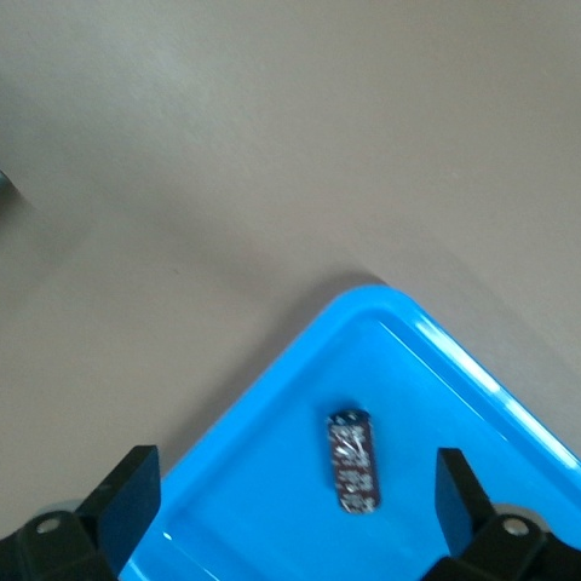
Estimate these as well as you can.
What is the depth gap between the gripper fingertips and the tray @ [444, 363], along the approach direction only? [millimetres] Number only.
129
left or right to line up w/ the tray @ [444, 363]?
right
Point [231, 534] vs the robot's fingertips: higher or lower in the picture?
lower
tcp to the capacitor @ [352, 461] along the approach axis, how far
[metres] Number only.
0.127
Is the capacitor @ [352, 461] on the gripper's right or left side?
right
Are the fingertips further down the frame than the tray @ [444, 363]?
yes
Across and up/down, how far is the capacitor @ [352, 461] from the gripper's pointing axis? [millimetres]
26 right, then 54 down
